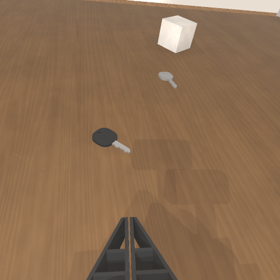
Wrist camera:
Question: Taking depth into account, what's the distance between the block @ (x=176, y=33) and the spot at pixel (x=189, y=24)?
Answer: 3.2 centimeters

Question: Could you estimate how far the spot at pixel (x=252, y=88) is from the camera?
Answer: 38.8 centimeters

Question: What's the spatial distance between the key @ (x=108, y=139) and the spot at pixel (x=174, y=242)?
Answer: 12.6 centimeters

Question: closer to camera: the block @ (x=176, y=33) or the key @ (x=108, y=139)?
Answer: the key

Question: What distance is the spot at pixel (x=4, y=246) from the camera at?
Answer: 16.5 centimeters

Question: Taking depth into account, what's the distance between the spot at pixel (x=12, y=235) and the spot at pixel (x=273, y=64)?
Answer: 53.0 centimeters

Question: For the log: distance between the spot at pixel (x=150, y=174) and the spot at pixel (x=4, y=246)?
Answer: 13.6 centimeters

